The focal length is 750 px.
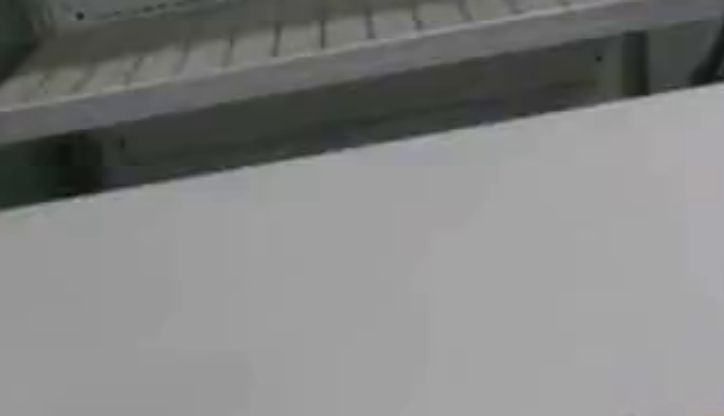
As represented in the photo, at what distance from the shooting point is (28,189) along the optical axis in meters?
1.09

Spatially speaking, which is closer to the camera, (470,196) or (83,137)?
(470,196)

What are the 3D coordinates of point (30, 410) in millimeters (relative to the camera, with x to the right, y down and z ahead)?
(-120, 74, 280)

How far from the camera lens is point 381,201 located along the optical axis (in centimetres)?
37.5

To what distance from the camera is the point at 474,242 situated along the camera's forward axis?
12.87 inches

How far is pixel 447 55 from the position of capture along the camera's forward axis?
33.85 inches

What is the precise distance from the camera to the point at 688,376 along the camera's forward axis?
0.762 ft

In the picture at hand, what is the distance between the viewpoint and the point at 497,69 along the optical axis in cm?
122.4

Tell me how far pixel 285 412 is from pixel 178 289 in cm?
10.4

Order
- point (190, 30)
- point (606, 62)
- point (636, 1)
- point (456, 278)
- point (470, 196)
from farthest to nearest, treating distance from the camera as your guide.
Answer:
1. point (606, 62)
2. point (190, 30)
3. point (636, 1)
4. point (470, 196)
5. point (456, 278)

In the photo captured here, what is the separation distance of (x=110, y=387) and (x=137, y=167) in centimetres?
102.5

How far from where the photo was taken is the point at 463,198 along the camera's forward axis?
1.189 ft

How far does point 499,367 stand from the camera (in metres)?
0.25

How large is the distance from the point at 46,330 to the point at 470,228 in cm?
18.7

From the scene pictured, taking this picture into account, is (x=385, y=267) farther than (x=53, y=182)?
No

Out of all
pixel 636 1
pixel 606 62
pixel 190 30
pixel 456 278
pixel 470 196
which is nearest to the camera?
pixel 456 278

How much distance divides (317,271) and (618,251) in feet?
0.42

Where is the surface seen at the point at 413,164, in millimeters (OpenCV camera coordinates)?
(28, -23, 404)

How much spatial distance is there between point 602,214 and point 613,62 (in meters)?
0.97

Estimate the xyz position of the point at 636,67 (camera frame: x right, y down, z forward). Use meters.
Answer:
(0.449, -0.230, 1.209)

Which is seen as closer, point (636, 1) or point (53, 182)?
point (636, 1)

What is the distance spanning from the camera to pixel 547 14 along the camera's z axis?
2.767 feet

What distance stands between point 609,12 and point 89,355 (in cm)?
72.1
